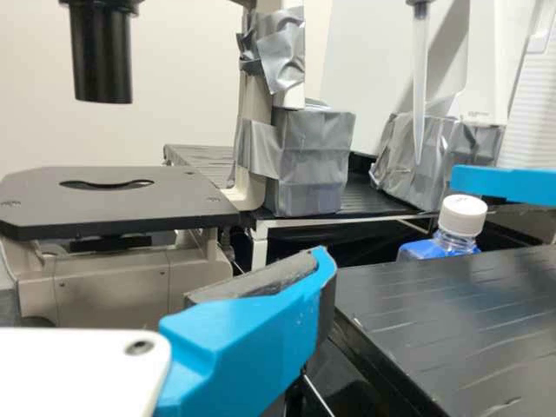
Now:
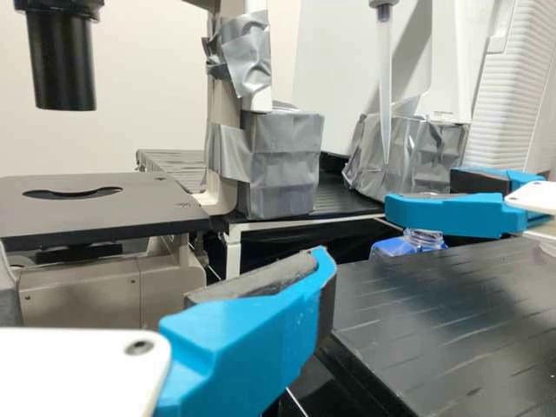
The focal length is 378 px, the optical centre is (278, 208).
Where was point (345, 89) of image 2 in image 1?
[375, 87]
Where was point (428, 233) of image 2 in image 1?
[460, 236]
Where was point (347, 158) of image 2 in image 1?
[374, 158]
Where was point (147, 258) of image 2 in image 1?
[175, 251]
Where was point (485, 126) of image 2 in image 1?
[521, 128]
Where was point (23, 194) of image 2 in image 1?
[60, 184]
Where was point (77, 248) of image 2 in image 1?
[109, 239]
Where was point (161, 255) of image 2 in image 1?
[189, 249]
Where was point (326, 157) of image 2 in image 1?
[353, 157]
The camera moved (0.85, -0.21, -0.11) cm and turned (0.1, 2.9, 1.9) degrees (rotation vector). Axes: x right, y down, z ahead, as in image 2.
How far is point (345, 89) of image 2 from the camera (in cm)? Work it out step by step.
Same point in image 1: (375, 87)
Lens distortion: small
With the camera's turn undone = (375, 87) rotated by (-0.1, -2.9, -1.9) degrees = (351, 86)
Shift in x = 351 - 345 = 6 px, too small to triangulate
Depth ~ 62.7 cm
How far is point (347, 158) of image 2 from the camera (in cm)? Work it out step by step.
Same point in image 1: (374, 158)
Lens distortion: small
With the camera's turn undone = (374, 158) rotated by (-0.1, -2.9, -1.9) degrees = (352, 156)
Shift in x = 352 - 347 = 5 px, too small to triangulate
Depth ~ 65.5 cm
